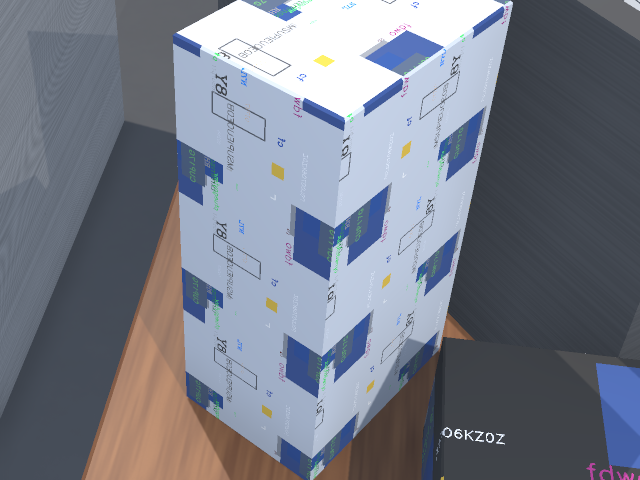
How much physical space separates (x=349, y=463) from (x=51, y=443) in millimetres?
995

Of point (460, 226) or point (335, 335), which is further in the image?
point (460, 226)

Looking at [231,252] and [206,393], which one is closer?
[231,252]

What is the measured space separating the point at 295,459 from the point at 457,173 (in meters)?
0.12

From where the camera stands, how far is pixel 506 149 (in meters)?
0.38

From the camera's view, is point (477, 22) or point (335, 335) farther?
point (335, 335)

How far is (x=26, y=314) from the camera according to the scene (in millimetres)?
1389

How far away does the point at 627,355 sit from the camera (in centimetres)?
37.2

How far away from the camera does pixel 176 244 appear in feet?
1.57

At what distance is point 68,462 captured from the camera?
1285mm

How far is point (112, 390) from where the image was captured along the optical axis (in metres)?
0.41

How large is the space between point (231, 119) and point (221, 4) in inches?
10.44

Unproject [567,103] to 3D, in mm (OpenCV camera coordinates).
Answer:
(85, -47, 346)

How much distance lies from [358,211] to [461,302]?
0.500 feet

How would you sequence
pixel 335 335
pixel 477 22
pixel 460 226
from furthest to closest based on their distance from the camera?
pixel 460 226 > pixel 335 335 > pixel 477 22

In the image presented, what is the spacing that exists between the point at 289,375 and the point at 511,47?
14.0 cm

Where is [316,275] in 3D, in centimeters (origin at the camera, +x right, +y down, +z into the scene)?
(-0.1, 1.1, 31.4)

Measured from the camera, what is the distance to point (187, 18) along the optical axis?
6.909 ft

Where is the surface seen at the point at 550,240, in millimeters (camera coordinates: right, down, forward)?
(86, 0, 378)

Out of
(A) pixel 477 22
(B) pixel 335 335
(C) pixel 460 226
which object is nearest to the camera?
(A) pixel 477 22

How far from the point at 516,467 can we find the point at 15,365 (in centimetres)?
114.6

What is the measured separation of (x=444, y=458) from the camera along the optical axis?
328mm

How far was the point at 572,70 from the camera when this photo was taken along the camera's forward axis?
339 mm
